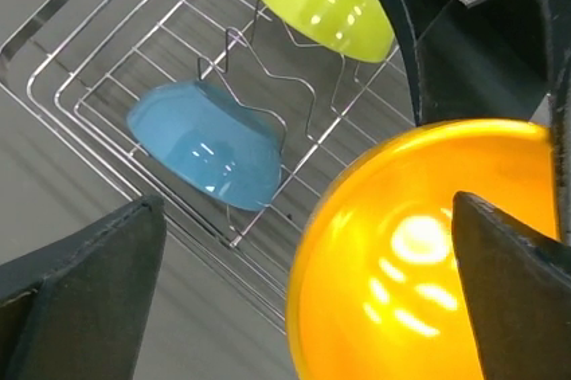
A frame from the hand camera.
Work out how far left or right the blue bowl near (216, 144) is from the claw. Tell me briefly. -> 2.2 inches left to line up with the blue bowl near (216, 144).
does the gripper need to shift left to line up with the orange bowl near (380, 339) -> no
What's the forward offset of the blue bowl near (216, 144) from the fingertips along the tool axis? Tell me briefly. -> Roughly 5.0 inches ahead of the tips.
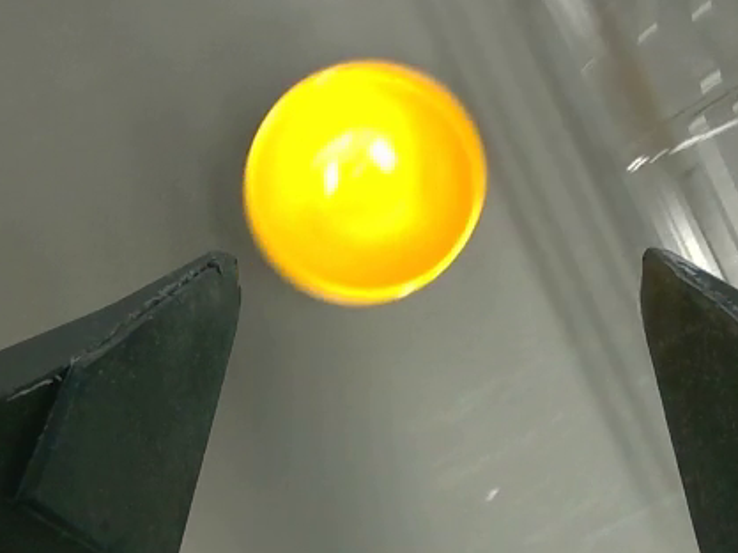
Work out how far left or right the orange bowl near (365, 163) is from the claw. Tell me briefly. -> 1.5 inches left to line up with the orange bowl near (365, 163).
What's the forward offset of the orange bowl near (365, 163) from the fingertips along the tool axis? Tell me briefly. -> Roughly 6.2 inches ahead of the tips.
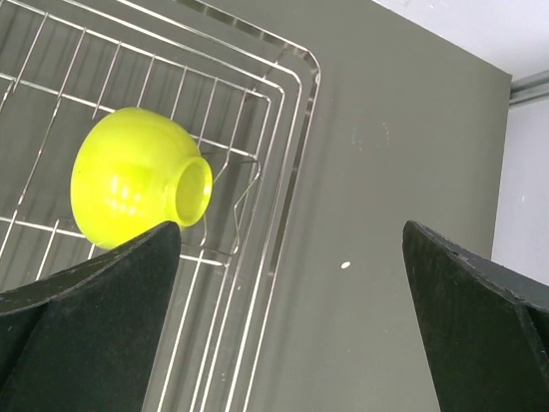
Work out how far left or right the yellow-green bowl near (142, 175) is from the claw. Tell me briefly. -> 4.1 inches left to line up with the yellow-green bowl near (142, 175).
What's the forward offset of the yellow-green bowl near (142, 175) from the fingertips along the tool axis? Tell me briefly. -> Roughly 3.6 inches ahead of the tips.
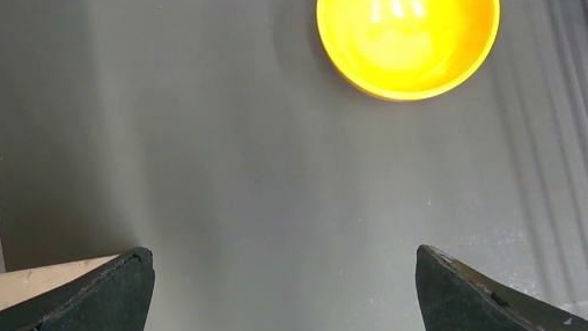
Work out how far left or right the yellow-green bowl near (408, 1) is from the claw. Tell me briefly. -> 3.4 inches right to line up with the yellow-green bowl near (408, 1).
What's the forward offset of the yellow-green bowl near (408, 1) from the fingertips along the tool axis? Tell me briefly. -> Roughly 8.8 inches ahead of the tips.
